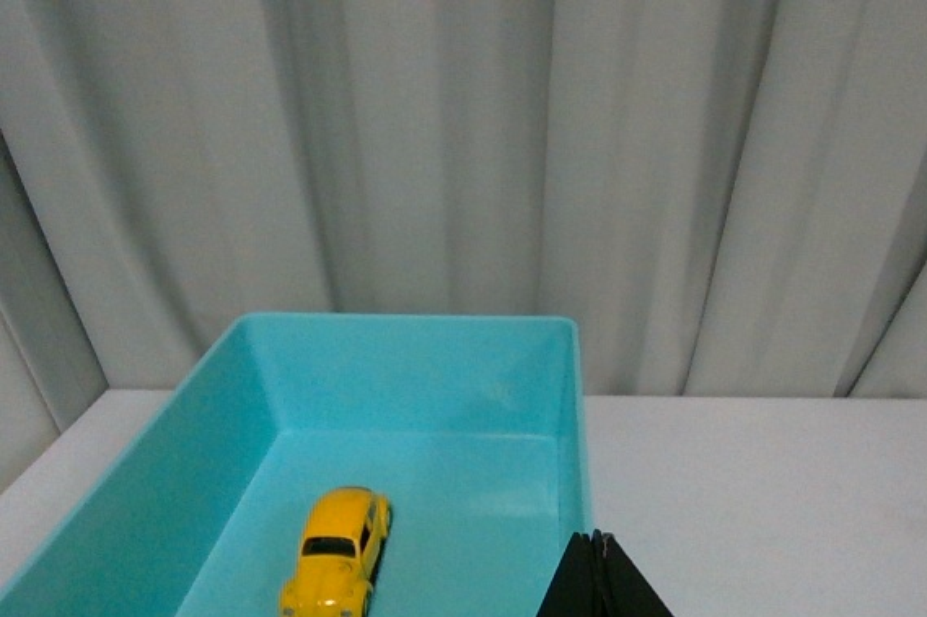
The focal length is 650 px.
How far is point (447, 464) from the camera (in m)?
0.480
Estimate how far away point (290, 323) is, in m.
0.459
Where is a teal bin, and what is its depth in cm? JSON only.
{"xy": [408, 323], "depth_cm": 45.7}
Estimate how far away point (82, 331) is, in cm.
53.0
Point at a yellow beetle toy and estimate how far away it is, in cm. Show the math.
Pixel: (336, 559)
Endpoints: (300, 552), (376, 571)
Size in pixels = √((376 - 300)² + (571 - 552)²) = 78 px
True size ≈ 4.4 cm
Distance = focal length × true size / size in pixels = 650 × 4.4 / 78 = 36.7 cm
